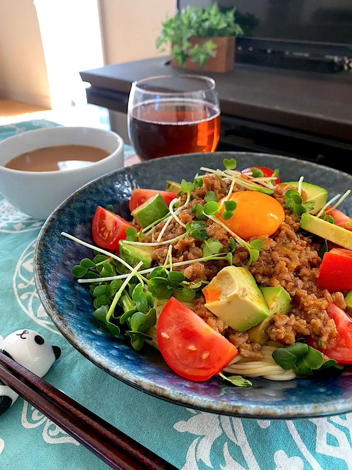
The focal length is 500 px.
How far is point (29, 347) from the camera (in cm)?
32.5
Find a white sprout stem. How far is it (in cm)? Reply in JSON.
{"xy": [151, 268], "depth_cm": 34.9}
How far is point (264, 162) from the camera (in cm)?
45.5
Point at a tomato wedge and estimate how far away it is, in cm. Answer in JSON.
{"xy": [191, 343], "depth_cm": 29.5}
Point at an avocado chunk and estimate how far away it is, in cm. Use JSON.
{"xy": [236, 298], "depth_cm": 29.4}
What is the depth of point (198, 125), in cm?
46.7
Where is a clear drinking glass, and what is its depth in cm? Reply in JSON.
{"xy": [173, 115], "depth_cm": 46.8}
